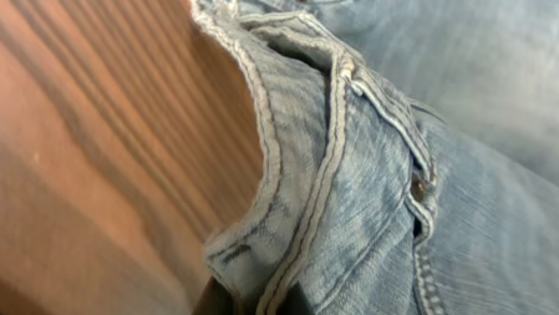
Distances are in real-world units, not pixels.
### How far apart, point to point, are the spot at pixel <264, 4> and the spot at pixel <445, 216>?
Somewhere around 18.0 centimetres.

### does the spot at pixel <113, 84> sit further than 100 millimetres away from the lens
yes

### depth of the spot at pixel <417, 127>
Roughly 27.7 centimetres.

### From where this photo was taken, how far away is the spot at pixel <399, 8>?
About 27.6 centimetres.

